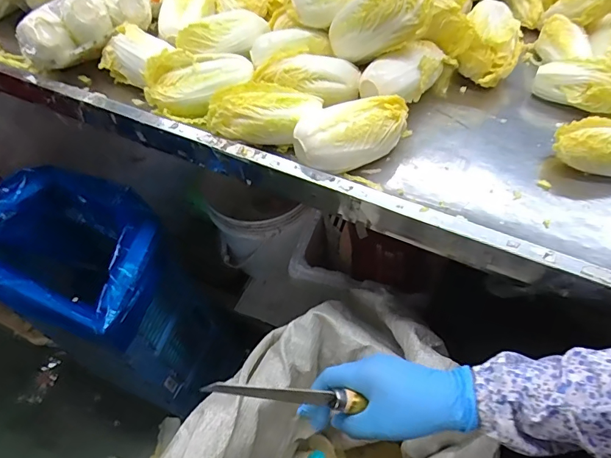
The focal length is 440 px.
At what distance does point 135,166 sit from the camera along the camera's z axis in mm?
1169

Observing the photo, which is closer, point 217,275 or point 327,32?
point 327,32

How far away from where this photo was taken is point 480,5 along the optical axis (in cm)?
60.9

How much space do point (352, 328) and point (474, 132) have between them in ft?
1.02

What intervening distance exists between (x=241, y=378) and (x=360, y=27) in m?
0.48

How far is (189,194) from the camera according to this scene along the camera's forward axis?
46.97 inches

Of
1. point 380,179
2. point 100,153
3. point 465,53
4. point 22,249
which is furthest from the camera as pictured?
point 100,153

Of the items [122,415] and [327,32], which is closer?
[327,32]

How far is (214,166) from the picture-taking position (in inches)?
23.23

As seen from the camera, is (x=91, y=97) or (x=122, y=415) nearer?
(x=91, y=97)

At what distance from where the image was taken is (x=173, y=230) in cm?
121.4

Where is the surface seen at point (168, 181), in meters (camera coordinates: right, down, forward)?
(-0.359, -0.124, 1.183)

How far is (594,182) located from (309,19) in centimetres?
41.3

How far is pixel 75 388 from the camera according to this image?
1234mm

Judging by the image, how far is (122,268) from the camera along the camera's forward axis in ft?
2.42

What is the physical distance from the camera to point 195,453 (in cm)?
54.0

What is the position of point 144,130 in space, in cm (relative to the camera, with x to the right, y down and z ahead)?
(-21.3, -13.0, 60.0)

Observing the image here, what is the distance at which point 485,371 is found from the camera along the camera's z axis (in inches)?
14.44

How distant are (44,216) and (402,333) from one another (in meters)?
0.76

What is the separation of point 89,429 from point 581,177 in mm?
1263

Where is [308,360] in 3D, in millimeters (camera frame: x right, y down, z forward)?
(5, 189, 634)

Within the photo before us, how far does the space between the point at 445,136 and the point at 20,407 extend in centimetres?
131.3

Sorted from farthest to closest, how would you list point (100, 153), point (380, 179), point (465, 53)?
point (100, 153) → point (465, 53) → point (380, 179)
